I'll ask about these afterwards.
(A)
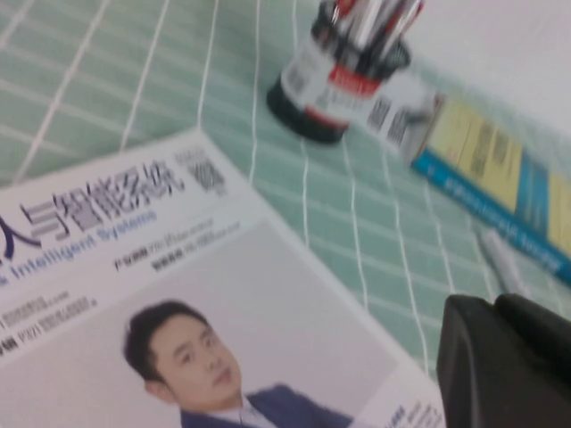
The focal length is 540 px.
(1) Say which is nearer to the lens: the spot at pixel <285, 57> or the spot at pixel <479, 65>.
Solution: The spot at pixel <285, 57>
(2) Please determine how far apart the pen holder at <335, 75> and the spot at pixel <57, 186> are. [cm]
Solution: 24 cm
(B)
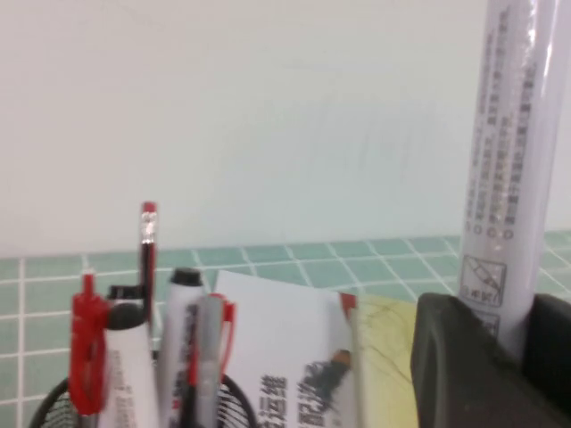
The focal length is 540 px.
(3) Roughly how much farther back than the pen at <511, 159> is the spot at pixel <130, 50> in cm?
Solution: 32 cm
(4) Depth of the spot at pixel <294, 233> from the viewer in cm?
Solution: 58 cm
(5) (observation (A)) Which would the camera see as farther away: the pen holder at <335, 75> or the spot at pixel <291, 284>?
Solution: The pen holder at <335, 75>
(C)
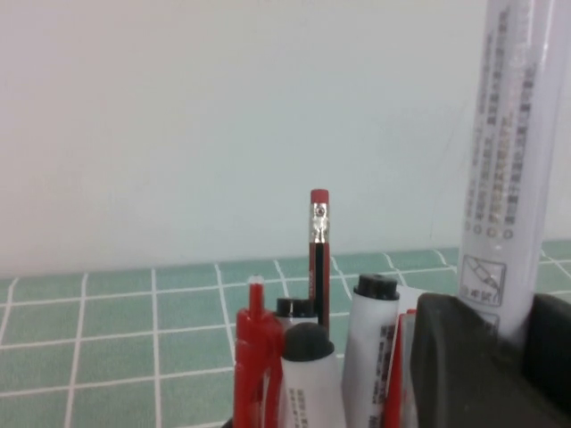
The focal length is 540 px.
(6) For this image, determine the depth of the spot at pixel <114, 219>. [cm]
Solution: 43 cm
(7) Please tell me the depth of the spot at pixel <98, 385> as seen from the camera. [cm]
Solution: 33 cm
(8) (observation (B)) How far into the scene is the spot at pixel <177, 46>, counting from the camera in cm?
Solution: 44 cm
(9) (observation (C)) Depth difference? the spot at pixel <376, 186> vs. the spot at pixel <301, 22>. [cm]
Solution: 8 cm
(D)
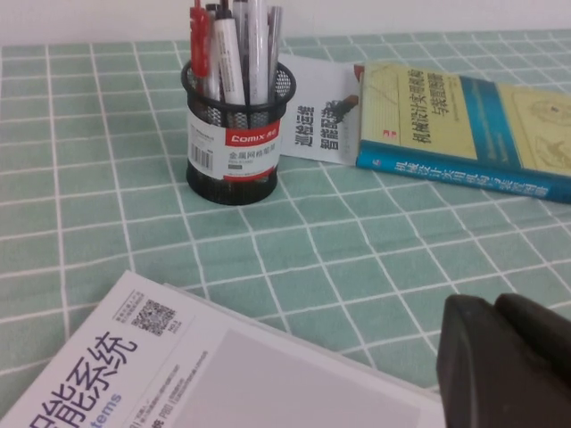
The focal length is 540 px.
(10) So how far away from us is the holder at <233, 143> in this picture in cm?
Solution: 43 cm
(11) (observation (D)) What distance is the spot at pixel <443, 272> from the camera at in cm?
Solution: 44 cm
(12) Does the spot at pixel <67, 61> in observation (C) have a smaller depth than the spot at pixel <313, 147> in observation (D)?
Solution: Yep
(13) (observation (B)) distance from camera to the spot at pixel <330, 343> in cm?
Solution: 45 cm
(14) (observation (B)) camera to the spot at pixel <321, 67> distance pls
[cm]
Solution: 49 cm
